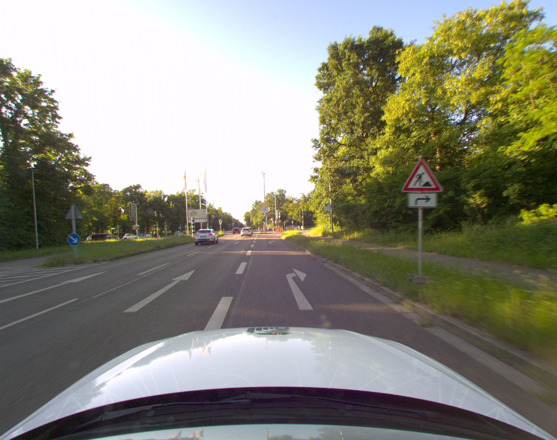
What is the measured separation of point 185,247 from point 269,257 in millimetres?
10859

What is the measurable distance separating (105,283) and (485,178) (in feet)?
61.3

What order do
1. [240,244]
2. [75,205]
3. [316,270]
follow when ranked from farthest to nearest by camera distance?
[75,205] → [240,244] → [316,270]

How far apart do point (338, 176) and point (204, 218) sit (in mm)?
23143

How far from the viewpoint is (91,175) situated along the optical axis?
3890 centimetres

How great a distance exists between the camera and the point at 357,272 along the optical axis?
8061mm

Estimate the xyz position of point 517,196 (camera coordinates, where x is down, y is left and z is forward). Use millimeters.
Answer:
(-1159, -12122, 14085)

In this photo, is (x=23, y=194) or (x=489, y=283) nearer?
(x=489, y=283)

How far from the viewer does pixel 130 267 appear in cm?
1079

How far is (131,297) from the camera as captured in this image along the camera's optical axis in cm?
578

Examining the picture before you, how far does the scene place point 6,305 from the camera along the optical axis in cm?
538

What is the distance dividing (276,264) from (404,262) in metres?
5.03

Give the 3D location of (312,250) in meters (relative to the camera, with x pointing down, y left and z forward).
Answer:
(1.68, -1.84, 14.75)

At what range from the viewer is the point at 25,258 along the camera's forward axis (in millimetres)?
19460

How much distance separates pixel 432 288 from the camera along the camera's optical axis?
4.90 metres

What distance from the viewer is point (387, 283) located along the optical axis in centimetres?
620

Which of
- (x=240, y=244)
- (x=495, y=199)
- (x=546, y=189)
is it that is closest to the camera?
(x=546, y=189)

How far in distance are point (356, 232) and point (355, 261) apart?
14407mm

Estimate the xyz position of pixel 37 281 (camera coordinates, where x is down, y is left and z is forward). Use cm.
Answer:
(196, 783, 800)

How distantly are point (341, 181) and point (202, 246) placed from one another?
58.4ft

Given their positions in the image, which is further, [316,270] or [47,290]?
[316,270]

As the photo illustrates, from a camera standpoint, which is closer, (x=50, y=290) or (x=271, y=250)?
(x=50, y=290)

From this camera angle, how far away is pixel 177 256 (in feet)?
48.2
